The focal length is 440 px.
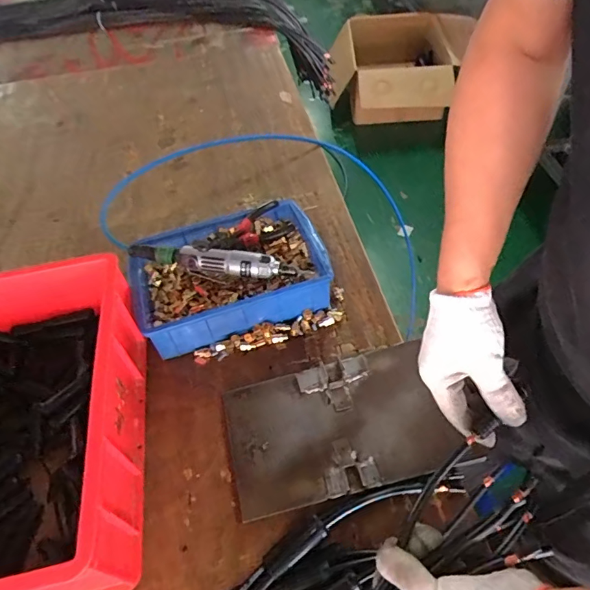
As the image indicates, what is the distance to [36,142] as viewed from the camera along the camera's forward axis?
1.152m

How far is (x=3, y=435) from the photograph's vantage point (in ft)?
1.922

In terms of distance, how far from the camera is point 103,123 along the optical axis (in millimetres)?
1213

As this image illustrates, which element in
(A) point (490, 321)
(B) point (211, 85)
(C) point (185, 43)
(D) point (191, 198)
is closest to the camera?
(A) point (490, 321)

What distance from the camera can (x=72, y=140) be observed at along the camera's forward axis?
1.156 metres

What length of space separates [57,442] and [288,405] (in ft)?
0.993

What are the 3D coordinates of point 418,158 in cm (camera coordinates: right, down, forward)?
(55.3, -61.1, 199.5)

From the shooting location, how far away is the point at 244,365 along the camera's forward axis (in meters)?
0.654

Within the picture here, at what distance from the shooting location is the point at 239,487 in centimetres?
52.8

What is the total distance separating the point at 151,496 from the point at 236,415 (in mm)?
140

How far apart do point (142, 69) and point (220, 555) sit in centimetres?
140.6

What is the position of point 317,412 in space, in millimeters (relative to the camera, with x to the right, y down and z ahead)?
(30, 155, 588)

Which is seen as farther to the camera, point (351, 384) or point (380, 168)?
point (380, 168)

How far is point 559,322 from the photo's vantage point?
345 mm

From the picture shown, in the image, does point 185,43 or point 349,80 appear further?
point 349,80

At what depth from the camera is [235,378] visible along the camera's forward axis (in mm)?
641

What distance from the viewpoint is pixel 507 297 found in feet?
1.700

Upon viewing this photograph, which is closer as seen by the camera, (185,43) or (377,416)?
(377,416)

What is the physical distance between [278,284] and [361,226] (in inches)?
49.35

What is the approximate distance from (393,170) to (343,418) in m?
1.621

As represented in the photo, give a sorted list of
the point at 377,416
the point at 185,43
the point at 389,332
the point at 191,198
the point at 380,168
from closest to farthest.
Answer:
the point at 377,416 < the point at 389,332 < the point at 191,198 < the point at 185,43 < the point at 380,168

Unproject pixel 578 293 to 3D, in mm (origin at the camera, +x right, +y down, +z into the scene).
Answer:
(197, -1, 310)

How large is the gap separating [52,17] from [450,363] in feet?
6.505
